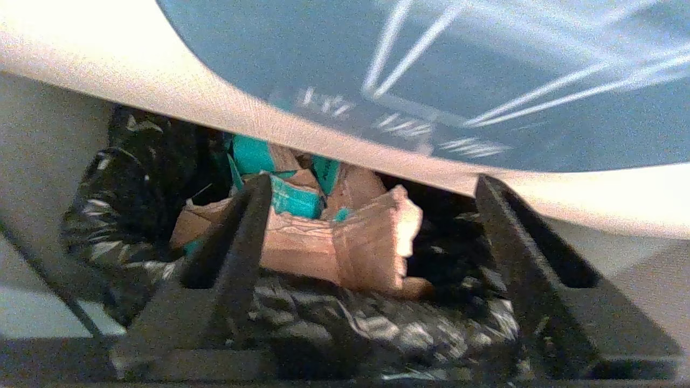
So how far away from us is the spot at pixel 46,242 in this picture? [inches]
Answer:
Somewhere near 12.3 inches.
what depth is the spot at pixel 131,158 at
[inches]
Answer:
It's roughly 9.6 inches from the lens.
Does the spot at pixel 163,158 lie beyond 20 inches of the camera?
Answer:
No.
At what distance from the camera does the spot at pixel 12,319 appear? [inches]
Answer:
Depth: 11.6 inches.
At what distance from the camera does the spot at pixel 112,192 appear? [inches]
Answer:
About 8.8 inches.
